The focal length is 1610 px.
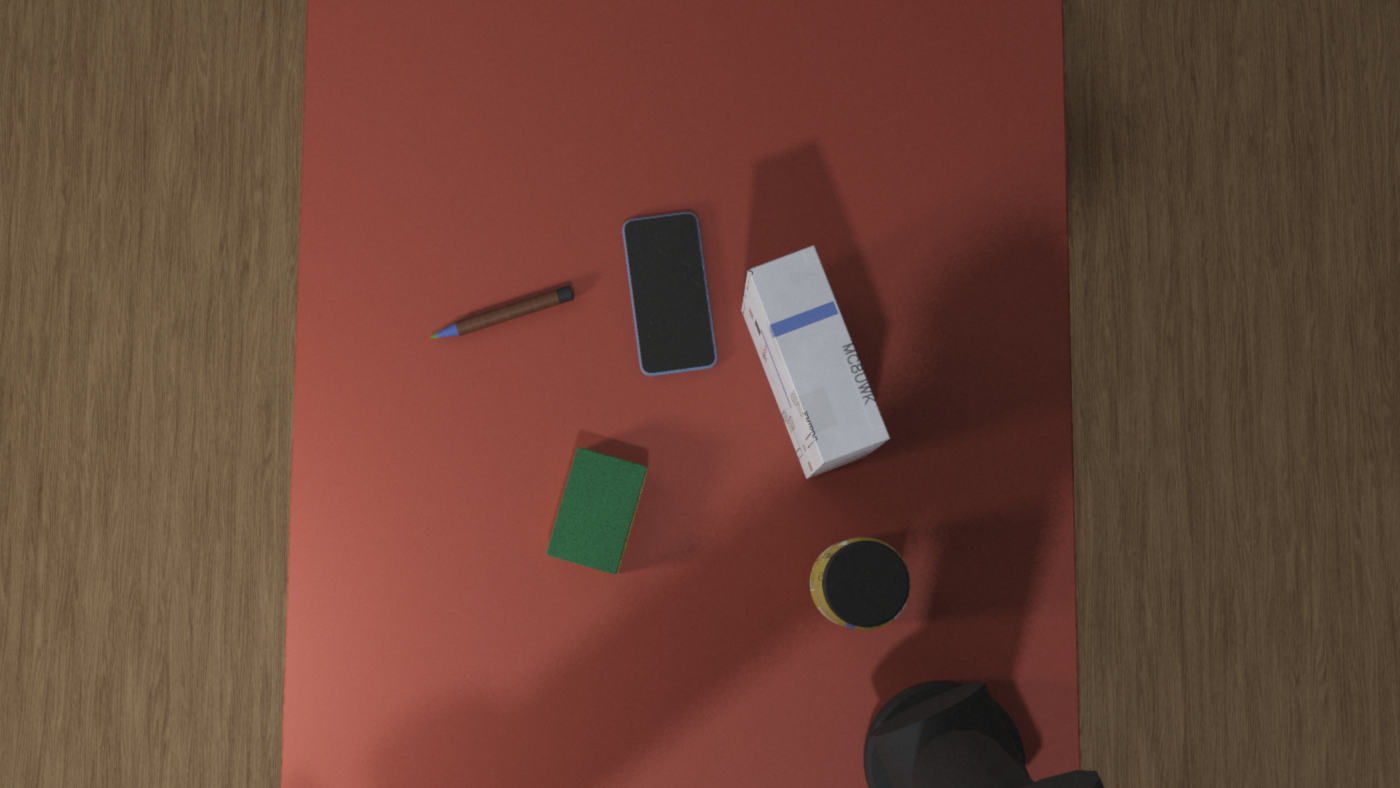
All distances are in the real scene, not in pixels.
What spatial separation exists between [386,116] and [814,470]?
0.525 metres

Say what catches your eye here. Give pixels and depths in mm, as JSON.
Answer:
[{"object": "sponge", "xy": [597, 511], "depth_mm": 1423}, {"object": "phone", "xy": [669, 294], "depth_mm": 1470}]

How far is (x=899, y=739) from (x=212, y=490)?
124.0 cm

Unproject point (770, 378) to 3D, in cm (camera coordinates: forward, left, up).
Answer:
(144.3, -6.3, 1.4)

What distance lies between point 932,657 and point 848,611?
15.7cm

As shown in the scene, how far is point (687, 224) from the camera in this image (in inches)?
58.19

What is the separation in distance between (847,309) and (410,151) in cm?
43.1

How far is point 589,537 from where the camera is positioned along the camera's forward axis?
1.420 metres

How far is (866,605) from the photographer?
1.324m

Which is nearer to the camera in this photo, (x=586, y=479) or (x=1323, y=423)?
(x=586, y=479)

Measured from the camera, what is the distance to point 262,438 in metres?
2.219

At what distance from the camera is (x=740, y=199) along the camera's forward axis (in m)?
1.489

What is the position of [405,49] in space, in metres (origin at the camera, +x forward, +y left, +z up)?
(1.505, 0.276, 0.322)

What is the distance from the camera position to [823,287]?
128.1 centimetres

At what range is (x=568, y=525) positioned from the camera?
4.664 ft

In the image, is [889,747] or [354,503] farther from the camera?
[354,503]

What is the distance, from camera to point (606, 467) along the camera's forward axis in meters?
1.427

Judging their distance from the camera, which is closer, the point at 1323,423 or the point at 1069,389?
the point at 1069,389
